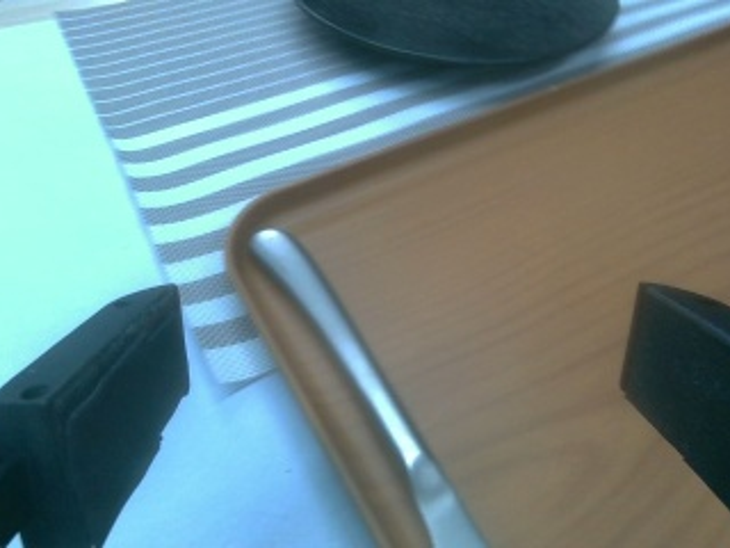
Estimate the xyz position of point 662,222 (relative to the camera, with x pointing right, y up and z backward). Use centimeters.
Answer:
(12.9, 2.2, -21.5)

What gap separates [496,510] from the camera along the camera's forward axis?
0.141m

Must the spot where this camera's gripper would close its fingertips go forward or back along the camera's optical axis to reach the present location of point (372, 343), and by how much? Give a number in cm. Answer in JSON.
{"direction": "forward", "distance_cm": 5.8}

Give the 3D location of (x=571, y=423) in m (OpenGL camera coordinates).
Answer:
(0.065, -0.047, -0.157)

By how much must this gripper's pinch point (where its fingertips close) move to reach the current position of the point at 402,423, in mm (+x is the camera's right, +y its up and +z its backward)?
(3, -40, -40)

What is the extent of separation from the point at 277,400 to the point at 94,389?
0.325 feet

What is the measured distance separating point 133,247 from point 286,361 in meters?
0.084

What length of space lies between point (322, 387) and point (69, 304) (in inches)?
3.85

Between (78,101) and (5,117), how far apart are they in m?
0.035

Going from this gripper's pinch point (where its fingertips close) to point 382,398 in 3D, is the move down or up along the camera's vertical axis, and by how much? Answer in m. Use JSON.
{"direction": "down", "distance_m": 0.033}

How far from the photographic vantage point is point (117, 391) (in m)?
0.068

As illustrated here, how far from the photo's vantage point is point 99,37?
0.971 ft

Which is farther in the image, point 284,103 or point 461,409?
point 284,103

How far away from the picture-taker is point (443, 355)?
170mm

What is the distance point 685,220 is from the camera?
0.710 feet

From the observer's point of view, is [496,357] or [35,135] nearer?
[496,357]

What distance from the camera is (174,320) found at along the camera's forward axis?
0.086m

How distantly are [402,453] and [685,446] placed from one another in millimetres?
83

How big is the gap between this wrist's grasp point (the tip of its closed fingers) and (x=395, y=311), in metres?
0.067

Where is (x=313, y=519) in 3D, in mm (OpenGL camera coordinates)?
(-15, -69, -138)

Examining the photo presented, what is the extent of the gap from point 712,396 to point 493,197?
15.4cm

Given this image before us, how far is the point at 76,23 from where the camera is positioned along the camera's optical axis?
30.5 cm

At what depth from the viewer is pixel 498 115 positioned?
24.4 centimetres

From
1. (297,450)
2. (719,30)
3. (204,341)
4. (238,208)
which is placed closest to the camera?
(297,450)

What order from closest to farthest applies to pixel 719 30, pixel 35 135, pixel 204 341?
pixel 204 341, pixel 35 135, pixel 719 30

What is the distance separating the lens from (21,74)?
0.267 meters

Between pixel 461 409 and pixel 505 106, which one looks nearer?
pixel 461 409
